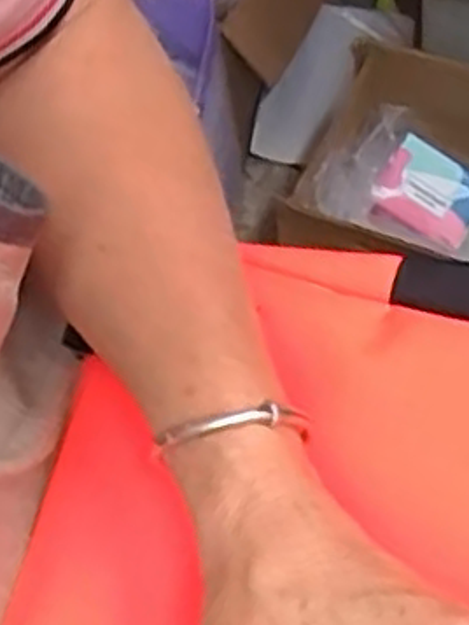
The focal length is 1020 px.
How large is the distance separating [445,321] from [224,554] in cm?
12.9

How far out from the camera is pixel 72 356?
1.316 feet

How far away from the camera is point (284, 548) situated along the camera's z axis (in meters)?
0.278

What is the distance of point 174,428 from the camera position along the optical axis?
31.4cm

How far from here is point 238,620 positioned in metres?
0.271

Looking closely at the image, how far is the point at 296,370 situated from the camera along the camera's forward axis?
36.4 centimetres

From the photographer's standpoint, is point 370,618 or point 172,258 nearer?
point 370,618

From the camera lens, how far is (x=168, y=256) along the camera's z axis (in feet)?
1.085

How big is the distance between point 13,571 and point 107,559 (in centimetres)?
3.2

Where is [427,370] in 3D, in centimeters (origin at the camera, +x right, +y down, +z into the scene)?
(6.8, 2.0, 35.6)

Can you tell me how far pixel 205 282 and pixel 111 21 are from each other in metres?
0.106

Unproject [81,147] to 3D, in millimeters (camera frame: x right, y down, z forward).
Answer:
(-51, -55, 343)

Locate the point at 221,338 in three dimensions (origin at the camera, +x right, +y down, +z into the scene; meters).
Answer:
(-0.004, 0.008, 0.319)

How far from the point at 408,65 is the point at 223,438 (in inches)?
31.89

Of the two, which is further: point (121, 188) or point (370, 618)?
point (121, 188)

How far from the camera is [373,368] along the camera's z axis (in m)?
0.359

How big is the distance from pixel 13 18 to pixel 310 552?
0.617 ft

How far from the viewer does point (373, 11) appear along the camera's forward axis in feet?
4.669

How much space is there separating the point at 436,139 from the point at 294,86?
382mm

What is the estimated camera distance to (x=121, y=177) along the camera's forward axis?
13.38 inches
